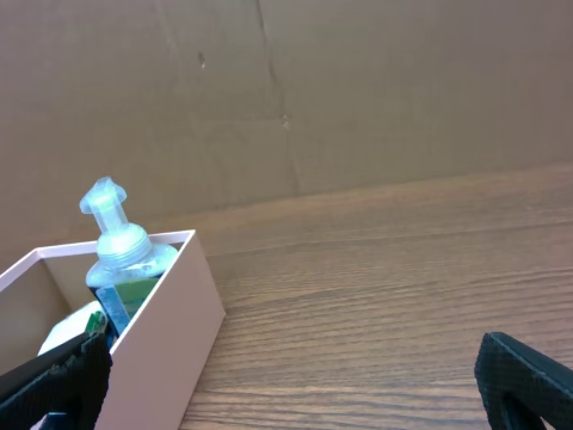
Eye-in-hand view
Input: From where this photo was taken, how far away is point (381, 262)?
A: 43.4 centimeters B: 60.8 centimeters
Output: A
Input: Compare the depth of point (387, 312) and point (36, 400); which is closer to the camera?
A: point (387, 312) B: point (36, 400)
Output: B
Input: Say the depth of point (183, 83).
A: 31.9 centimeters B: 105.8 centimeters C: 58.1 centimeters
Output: C
